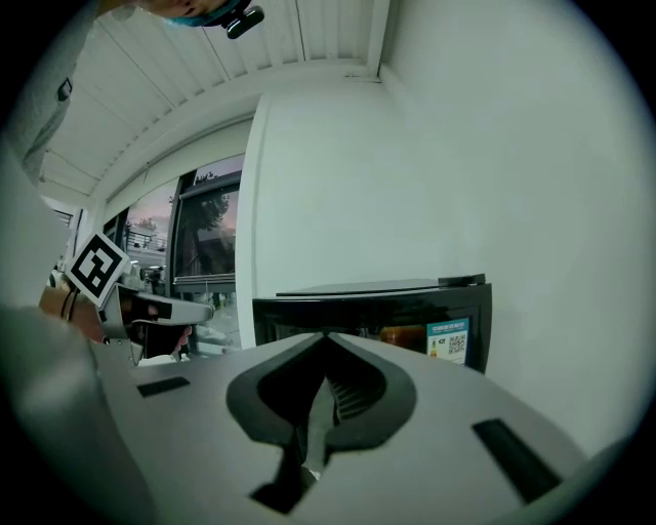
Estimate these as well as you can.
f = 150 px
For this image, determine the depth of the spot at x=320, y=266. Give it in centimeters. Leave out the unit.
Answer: 66.8
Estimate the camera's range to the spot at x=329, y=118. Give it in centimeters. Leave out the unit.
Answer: 76.0
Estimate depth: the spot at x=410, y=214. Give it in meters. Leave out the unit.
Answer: 0.662
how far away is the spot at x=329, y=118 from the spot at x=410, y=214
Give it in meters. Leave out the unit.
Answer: 0.771
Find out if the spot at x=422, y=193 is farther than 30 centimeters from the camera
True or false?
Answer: true
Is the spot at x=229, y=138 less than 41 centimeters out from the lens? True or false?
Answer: false
